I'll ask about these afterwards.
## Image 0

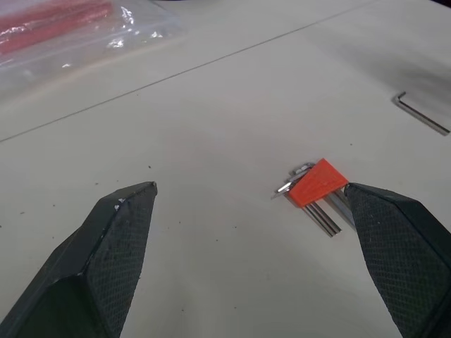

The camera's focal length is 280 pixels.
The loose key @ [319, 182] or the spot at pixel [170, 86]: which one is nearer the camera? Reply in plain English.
The loose key @ [319, 182] is nearer.
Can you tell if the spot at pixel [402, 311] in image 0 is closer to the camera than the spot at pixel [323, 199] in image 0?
yep
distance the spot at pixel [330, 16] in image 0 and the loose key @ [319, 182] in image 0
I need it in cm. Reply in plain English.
Just about 36.1cm.
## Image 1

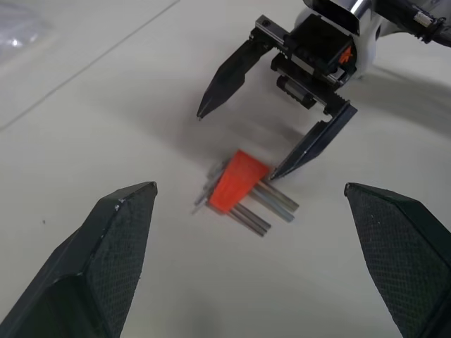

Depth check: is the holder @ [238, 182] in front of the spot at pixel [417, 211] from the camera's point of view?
nope
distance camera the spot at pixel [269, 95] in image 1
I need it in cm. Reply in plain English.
Maybe 25.0cm.
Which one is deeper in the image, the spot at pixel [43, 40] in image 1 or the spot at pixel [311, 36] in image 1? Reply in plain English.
It would be the spot at pixel [43, 40] in image 1.
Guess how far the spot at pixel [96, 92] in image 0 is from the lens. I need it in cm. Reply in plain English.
I'd say 25.9cm.
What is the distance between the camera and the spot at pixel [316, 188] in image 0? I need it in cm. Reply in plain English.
21.6cm, roughly.
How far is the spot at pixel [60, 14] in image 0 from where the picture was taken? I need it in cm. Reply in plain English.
It's roughly 28.2cm from the lens.
